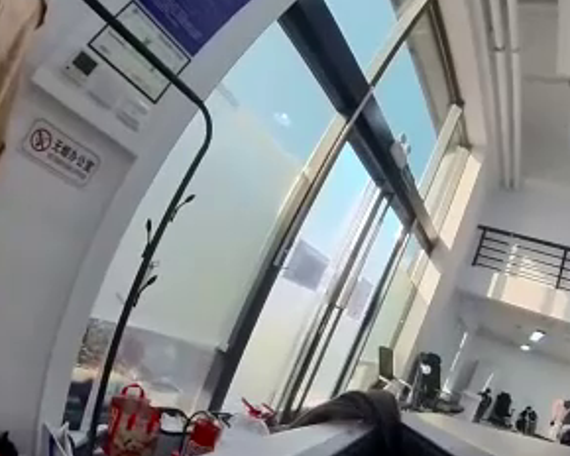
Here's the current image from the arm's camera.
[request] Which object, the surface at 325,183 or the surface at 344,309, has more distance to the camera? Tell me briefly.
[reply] The surface at 344,309 lies farther out.
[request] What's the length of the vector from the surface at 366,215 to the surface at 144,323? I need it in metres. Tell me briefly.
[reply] Straight line: 1.93 m.
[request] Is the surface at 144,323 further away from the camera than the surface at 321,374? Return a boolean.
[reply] False
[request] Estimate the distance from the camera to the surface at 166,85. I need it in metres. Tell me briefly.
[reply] I'd estimate 1.07 m.
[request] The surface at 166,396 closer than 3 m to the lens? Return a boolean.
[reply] True
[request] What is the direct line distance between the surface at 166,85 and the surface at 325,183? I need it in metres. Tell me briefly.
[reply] That's roughly 1.40 m.
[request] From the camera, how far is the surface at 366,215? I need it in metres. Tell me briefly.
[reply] It's roughly 2.64 m from the lens.
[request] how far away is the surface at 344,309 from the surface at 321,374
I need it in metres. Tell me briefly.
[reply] About 0.68 m.
